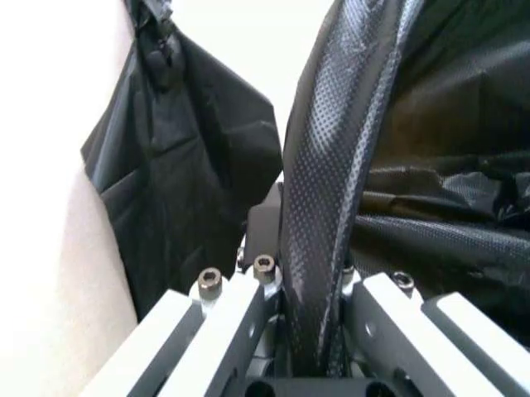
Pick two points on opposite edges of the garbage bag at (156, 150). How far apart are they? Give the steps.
True span ≈ 25.3 cm
Edge pixels: (88, 175), (272, 110)
Apparent span = √((272 - 88)² + (175 - 110)²) = 195 px
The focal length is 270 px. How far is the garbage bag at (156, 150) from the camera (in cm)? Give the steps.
Distance from the camera = focal length × true span / apparent span = 270 × 25.3 / 195 = 35.0 cm
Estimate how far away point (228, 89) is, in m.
0.395
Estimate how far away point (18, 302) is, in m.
0.281
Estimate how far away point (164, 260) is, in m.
0.346
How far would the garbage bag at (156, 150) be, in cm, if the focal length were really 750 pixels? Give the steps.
Distance from the camera = focal length × true span / apparent span = 750 × 25.3 / 195 = 97.3 cm
